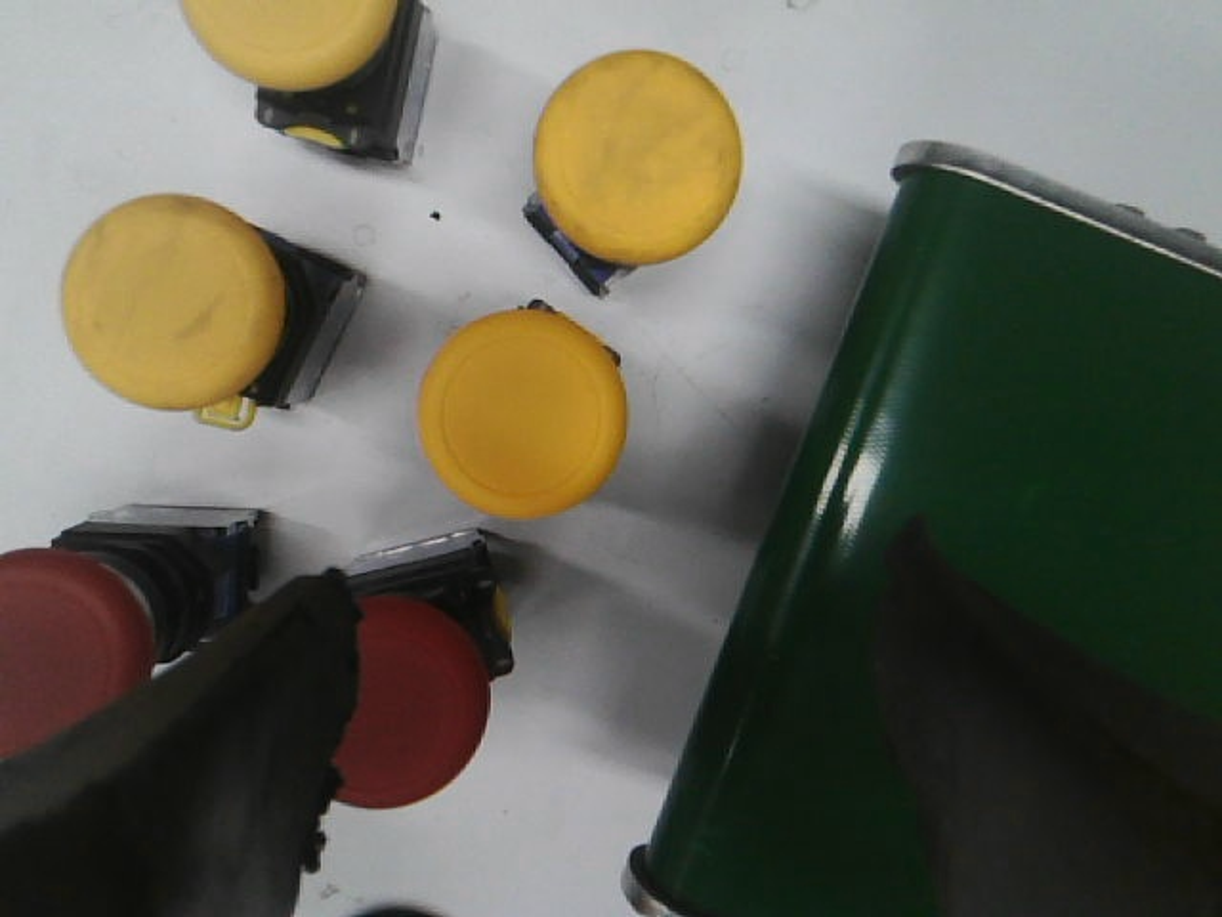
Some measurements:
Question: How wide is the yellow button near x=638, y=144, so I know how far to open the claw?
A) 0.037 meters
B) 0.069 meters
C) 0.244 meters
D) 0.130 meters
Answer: A

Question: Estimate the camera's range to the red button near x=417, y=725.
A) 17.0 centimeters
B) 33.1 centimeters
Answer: A

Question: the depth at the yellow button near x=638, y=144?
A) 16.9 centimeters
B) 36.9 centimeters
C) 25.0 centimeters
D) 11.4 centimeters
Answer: A

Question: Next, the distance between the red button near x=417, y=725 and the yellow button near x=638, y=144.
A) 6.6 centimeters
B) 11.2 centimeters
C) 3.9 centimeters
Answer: B

